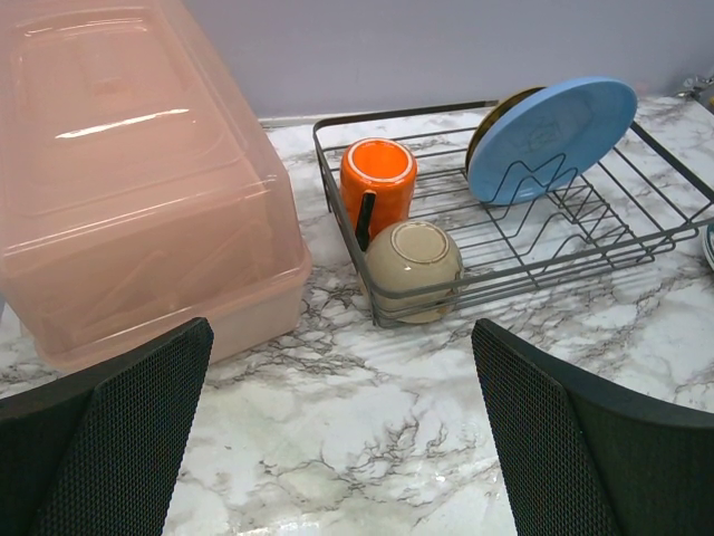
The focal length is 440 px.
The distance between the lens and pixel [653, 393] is 18 inches.
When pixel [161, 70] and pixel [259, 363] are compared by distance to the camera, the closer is pixel [161, 70].
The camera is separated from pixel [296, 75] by 25 inches.
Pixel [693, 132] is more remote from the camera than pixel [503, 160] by 9 inches.
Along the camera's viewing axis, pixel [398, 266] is 16 inches out.
